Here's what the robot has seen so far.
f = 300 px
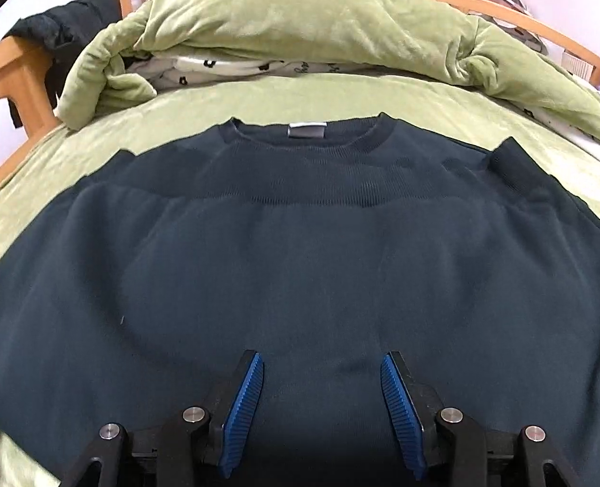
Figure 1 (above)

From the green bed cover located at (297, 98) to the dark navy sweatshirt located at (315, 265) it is 32 centimetres.
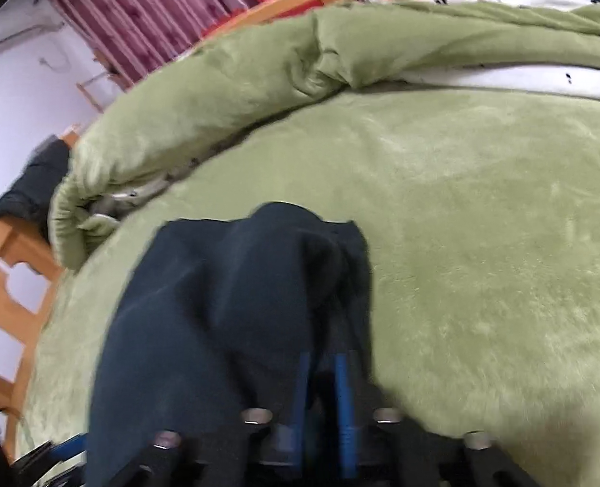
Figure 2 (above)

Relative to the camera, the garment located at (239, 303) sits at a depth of 14 centimetres.
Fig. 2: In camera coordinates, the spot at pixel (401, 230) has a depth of 22 centimetres.
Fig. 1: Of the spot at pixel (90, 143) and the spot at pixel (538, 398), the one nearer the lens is the spot at pixel (538, 398).
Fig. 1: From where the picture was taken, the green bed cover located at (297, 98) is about 40 centimetres away.
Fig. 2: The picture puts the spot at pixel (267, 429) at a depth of 7 centimetres.
